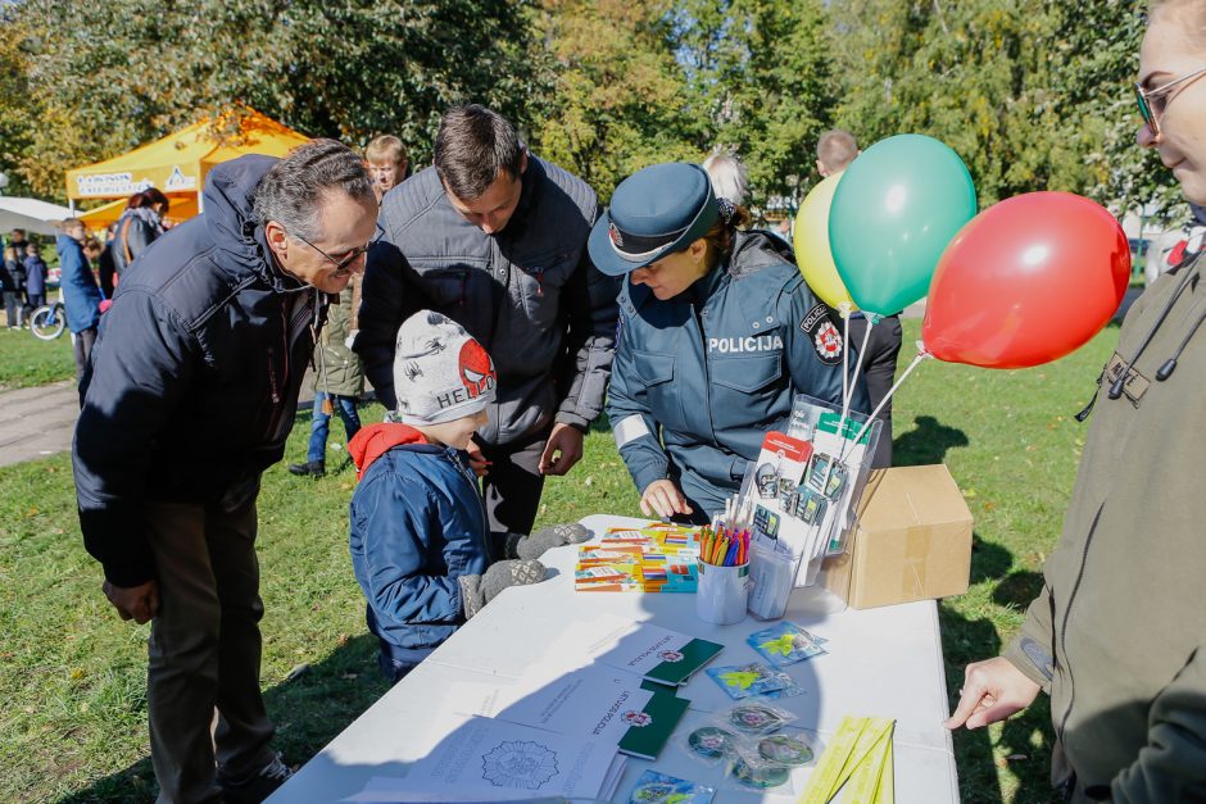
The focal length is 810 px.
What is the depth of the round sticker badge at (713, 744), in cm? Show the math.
Endpoints: (687, 742), (733, 742)
Actual size ≈ 8.3 cm
Size in pixels = 733 - 687 = 46 px
Depth = focal length · actual size / size in pixels = 810 · 8.3 / 46 = 146.2 cm
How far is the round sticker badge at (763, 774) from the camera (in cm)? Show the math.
Endpoints: (730, 770), (788, 780)
Actual size ≈ 9.9 cm
Size in pixels = √((788 - 730)² + (780 - 770)²) = 59 px
Depth = focal length · actual size / size in pixels = 810 · 9.9 / 59 = 135.9 cm
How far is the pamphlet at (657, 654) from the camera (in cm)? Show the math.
Endpoints: (592, 651), (722, 646)
Actual size ≈ 28.1 cm
Size in pixels = √((722 - 592)² + (651 - 646)²) = 130 px
Depth = focal length · actual size / size in pixels = 810 · 28.1 / 130 = 175.1 cm
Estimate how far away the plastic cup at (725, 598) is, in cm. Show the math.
Endpoints: (722, 566), (722, 625)
Actual size ≈ 13.8 cm
Size in pixels = 625 - 566 = 59 px
Depth = focal length · actual size / size in pixels = 810 · 13.8 / 59 = 189.5 cm
